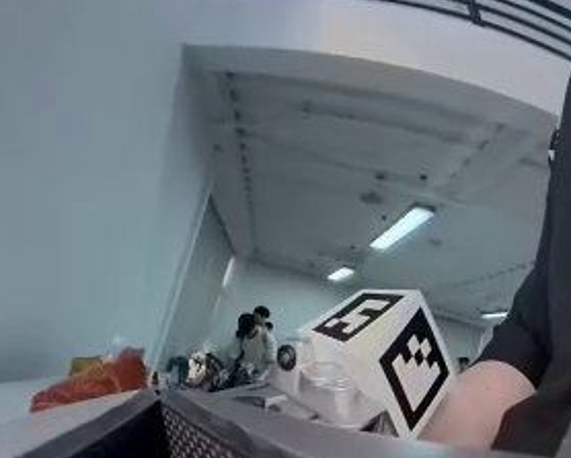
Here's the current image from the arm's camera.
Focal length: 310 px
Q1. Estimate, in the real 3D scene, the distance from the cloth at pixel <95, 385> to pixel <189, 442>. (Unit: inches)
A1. I get 2.9 in.

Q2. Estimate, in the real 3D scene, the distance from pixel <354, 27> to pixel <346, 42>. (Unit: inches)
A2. I get 4.5 in.

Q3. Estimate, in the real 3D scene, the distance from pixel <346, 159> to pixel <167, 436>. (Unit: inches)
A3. I get 101.2 in.

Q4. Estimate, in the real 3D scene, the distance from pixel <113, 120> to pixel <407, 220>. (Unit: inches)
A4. I get 93.2 in.

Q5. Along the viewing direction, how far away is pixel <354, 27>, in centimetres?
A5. It's about 146.0 cm away.

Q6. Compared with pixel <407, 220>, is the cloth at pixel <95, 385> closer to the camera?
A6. yep

